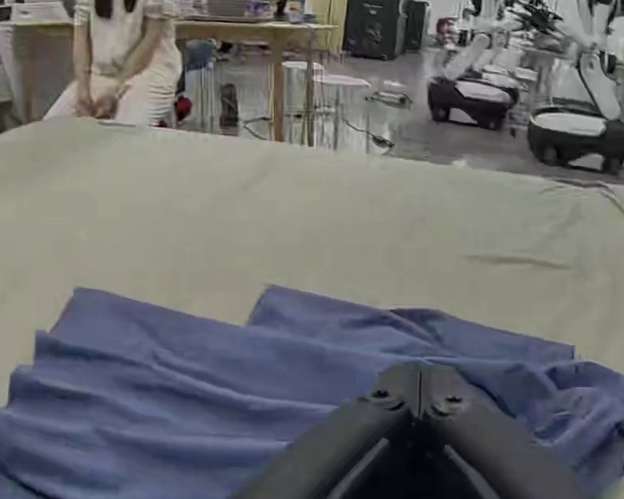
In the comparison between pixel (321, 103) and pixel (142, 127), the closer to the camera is pixel (142, 127).
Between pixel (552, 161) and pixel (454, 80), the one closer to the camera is pixel (552, 161).
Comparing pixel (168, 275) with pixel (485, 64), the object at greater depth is pixel (485, 64).
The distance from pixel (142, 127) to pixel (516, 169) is 219 cm.
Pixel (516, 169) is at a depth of 255 cm.
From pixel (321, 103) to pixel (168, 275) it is 241 cm.
